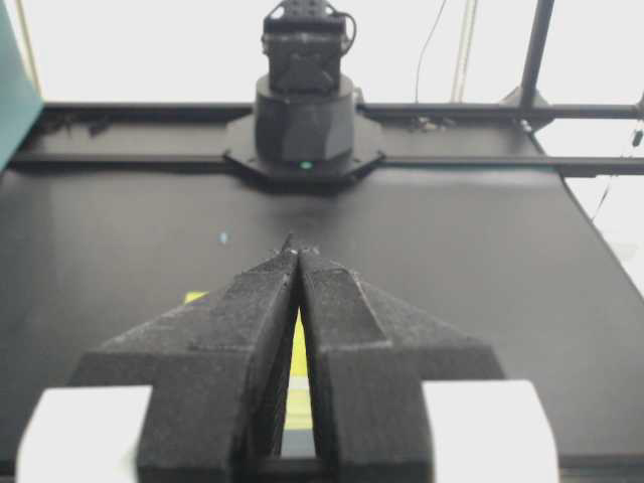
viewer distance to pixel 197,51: 126 cm
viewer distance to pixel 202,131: 94 cm
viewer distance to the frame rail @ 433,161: 84 cm
